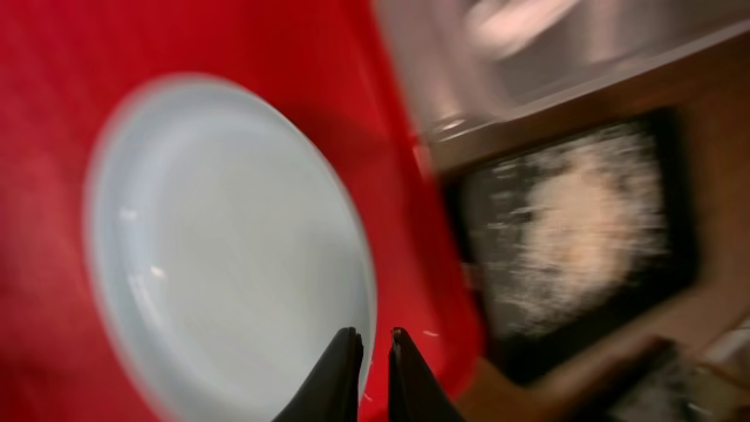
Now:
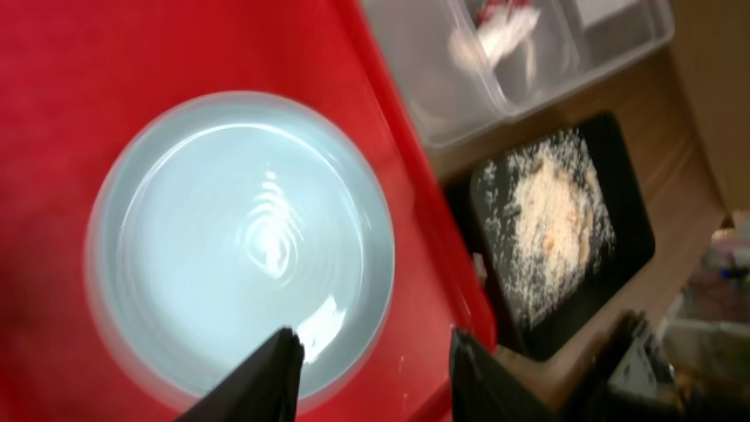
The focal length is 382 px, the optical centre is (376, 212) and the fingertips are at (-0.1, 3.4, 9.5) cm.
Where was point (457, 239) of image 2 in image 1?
[448, 244]
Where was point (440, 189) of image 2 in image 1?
[436, 186]
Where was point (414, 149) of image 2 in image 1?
[405, 140]
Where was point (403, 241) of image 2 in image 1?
[387, 241]
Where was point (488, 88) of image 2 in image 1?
[480, 86]
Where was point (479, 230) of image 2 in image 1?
[469, 236]
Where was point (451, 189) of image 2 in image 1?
[446, 188]
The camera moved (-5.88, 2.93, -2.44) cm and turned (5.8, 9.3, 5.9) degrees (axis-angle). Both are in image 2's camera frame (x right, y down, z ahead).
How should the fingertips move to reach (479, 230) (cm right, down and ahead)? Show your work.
Same point in image 1: (469, 236)
Lens distortion: small
Without the rotation = (469, 236) rotated by (-5.8, -9.3, -5.9) degrees = (410, 268)
Shift in x = 410 - 479 = -69 px
Pixels from centre = 410 - 376 = 34 px
Depth = (focal length * move right - pixels from centre * move ahead) / shift = (382 * (-5.88) - 34 * (-2.44)) / (-69) = (-2246.16 - (-82.96)) / (-69) = -2163.2 / (-69) = 31.4 cm
Right of the camera = (x - centre x) * depth / focal length = (479 - 376) * 31.4 / 382 = 8.5 cm
Down from the camera = (y - centre y) * depth / focal length = (230 - 212) * 31.4 / 382 = 1.5 cm
Offset = (right, down, depth) - fingertips = (8.5, 1.5, 31.4) - (-0.1, 3.4, 9.5) = (8.6, -1.9, 21.9) cm
Between the fingers? no
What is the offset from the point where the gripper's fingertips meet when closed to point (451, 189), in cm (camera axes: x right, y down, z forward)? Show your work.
Same point in image 1: (446, 188)
Lens distortion: small
Without the rotation = (446, 188) rotated by (-5.8, -9.3, -5.9) degrees = (382, 223)
Shift in x = 382 - 451 = -69 px
Pixels from centre = 382 - 376 = 6 px
Depth = (focal length * move right - pixels from centre * move ahead) / shift = (382 * (-5.88) - 6 * (-2.44)) / (-69) = (-2246.16 - (-14.64)) / (-69) = -2231.52 / (-69) = 32.3 cm
Right of the camera = (x - centre x) * depth / focal length = (451 - 376) * 32.3 / 382 = 6.3 cm
Down from the camera = (y - centre y) * depth / focal length = (189 - 212) * 32.3 / 382 = -1.9 cm
Offset = (right, down, depth) - fingertips = (6.3, -1.9, 32.3) - (-0.1, 3.4, 9.5) = (6.4, -5.3, 22.8) cm
Between the fingers? no
